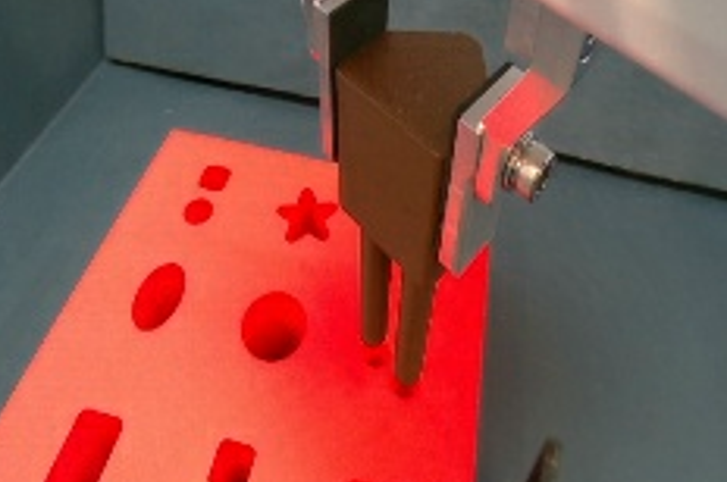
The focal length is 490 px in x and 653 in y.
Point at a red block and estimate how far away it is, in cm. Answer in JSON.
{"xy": [202, 464], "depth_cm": 22.7}
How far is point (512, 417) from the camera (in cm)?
29.8
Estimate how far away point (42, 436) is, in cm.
23.2
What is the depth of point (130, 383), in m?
0.248
